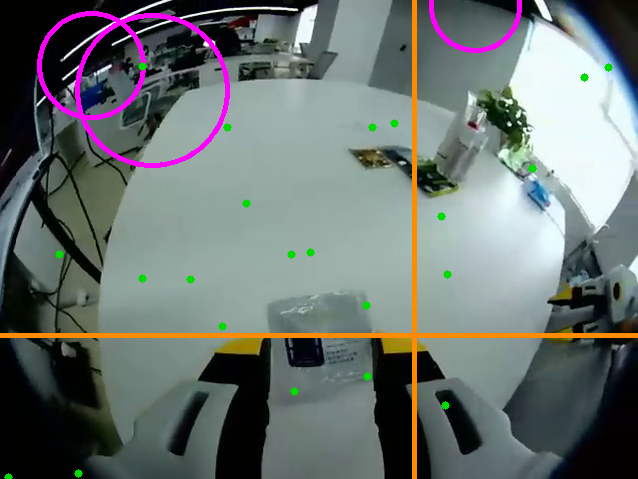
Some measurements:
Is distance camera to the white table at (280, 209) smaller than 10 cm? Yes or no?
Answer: no
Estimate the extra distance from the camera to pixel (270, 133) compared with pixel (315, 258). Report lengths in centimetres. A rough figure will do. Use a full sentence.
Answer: The front-to-back separation from pixel (315, 258) back to pixel (270, 133) is 15 cm.
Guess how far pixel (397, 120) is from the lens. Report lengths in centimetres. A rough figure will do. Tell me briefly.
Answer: The z-distance from the camera to pixel (397, 120) is 55 cm.
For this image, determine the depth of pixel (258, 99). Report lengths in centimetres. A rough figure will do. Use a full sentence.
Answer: From the look of it, pixel (258, 99) is 49 cm from the camera.
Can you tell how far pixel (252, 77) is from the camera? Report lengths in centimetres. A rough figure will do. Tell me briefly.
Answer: The image puts pixel (252, 77) at a depth of 298 cm.
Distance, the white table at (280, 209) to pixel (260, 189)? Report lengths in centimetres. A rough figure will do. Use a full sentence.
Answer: The direct distance between the white table at (280, 209) and pixel (260, 189) works out to 5 cm.
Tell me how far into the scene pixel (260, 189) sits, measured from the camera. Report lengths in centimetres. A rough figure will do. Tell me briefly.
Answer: The camera sees pixel (260, 189) at a depth of 26 cm.
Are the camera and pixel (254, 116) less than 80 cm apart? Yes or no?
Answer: yes
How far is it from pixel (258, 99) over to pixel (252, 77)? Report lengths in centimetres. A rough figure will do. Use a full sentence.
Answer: The vector from pixel (258, 99) to pixel (252, 77) has a length of 380 cm.
